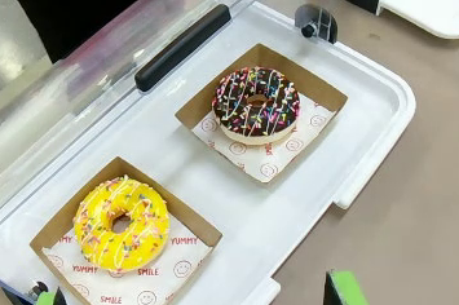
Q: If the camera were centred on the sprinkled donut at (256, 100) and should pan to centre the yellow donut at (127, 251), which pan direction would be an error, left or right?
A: Right
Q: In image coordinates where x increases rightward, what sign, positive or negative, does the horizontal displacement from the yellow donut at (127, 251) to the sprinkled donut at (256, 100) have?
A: Positive
